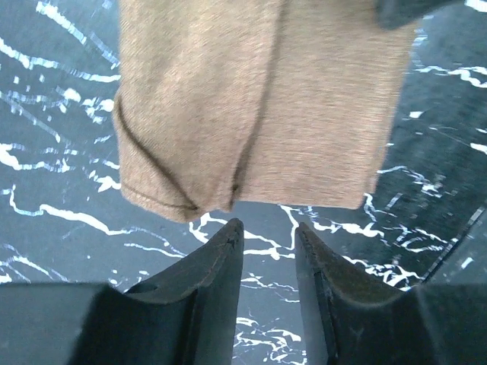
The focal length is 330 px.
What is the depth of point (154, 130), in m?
0.200
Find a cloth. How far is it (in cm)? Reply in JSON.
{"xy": [259, 91], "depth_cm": 18.9}
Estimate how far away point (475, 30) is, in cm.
19.4
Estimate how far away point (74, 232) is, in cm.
24.7
